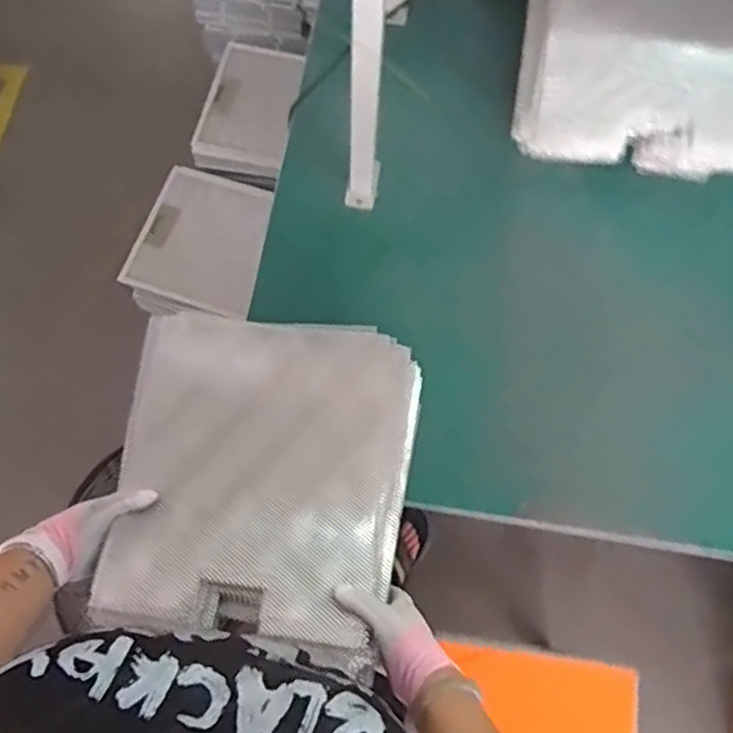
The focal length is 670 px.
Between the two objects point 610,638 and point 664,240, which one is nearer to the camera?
point 664,240

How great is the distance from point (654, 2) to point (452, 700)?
902 mm

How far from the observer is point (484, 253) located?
1103mm

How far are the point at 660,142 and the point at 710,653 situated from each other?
0.937 meters

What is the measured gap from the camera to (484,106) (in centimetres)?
101.5

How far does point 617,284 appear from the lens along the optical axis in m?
1.058

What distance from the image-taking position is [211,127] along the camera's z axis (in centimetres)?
129.4

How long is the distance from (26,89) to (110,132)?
0.233 metres

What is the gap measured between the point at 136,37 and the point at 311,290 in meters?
1.147

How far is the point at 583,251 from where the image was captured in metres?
1.063

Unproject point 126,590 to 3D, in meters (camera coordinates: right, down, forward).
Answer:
(-0.239, 0.223, 0.671)

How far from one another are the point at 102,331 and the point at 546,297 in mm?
1440

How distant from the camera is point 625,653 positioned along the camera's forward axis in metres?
1.346

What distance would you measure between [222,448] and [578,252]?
656mm

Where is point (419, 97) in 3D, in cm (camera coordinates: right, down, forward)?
(7.9, -40.6, 101.4)

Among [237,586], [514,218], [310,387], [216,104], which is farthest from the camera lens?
[216,104]

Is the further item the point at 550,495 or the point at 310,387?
the point at 550,495

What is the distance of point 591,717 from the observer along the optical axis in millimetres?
965

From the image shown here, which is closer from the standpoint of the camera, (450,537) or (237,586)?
(237,586)

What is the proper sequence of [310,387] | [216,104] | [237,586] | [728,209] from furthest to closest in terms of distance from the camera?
[216,104]
[728,209]
[310,387]
[237,586]

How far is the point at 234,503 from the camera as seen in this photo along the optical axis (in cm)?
71.1

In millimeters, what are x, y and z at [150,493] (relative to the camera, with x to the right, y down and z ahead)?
(-227, 133, 706)

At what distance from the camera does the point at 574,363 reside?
1093 mm
